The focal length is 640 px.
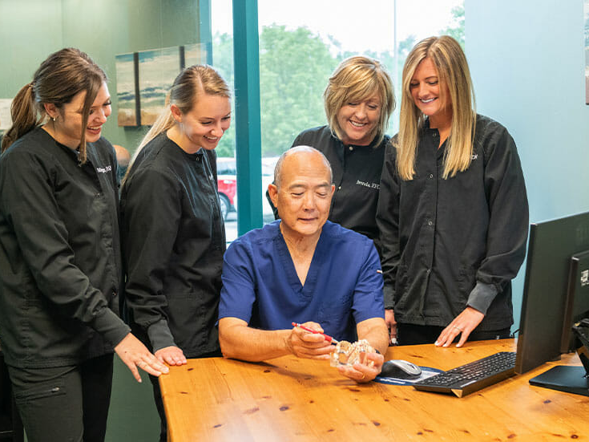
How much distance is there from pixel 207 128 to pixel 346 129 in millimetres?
645

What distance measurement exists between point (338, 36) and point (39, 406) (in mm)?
3880

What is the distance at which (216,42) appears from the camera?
11.5 feet

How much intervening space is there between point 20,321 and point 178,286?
1.67ft

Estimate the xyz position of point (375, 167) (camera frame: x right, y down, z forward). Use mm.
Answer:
(334, -222, 2650)

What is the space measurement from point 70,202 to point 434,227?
4.16ft

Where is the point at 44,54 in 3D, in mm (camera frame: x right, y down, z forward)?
(-1264, -839, 3228)

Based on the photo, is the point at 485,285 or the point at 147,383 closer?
the point at 485,285

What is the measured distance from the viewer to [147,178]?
212cm

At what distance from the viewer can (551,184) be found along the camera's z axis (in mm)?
2778

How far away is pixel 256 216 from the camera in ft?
11.7

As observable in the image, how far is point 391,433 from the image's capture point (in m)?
1.46

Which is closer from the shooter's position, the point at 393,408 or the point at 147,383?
the point at 393,408

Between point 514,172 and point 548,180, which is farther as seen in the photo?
point 548,180

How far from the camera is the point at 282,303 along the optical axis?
2123 mm

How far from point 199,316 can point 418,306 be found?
0.80 metres

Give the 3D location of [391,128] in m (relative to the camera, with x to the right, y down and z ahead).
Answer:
(0.82, -0.78, 5.42)

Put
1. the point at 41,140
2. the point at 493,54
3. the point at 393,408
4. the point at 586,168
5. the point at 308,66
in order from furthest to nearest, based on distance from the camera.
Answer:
the point at 308,66
the point at 493,54
the point at 586,168
the point at 41,140
the point at 393,408

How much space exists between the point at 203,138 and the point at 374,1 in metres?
3.48

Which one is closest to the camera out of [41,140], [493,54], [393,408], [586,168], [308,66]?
[393,408]

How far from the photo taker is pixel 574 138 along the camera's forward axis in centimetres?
263

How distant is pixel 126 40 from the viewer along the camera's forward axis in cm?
337

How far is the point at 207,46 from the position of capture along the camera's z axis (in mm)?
3493
